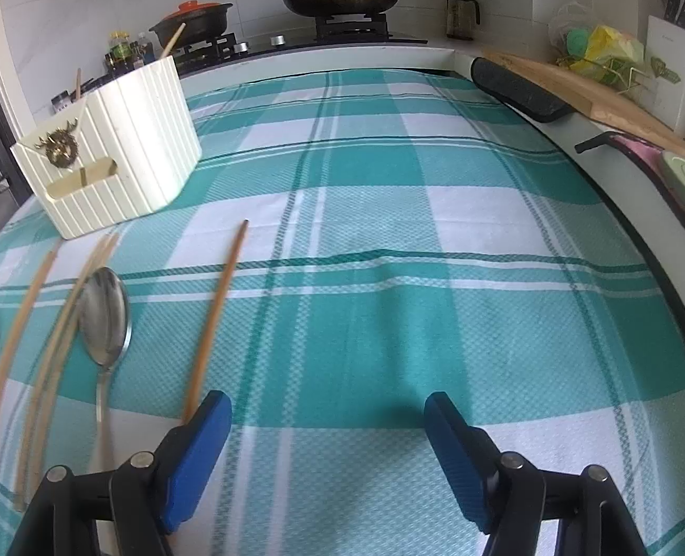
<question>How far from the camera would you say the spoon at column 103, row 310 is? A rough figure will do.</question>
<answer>148 mm.</answer>
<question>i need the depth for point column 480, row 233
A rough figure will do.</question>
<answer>189 mm.</answer>
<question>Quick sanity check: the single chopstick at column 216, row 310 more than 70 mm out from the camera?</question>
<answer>Yep.</answer>
